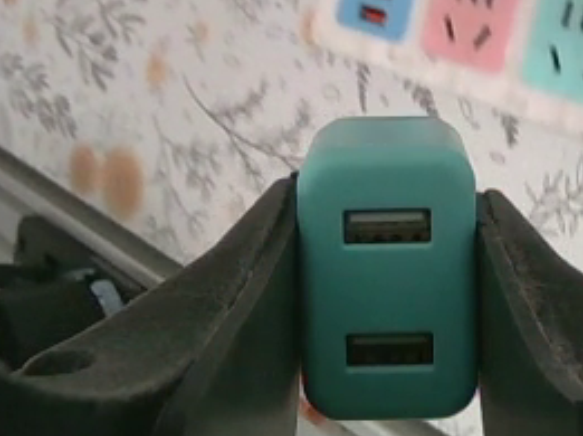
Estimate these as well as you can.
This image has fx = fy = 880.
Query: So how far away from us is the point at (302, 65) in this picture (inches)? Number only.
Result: 15.0
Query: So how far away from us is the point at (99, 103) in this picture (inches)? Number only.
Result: 19.8
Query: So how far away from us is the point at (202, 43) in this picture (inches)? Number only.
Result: 17.0
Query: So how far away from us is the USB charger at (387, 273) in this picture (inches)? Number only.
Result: 5.0
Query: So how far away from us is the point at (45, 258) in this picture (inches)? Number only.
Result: 21.2
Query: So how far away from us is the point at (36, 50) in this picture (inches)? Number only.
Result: 21.8
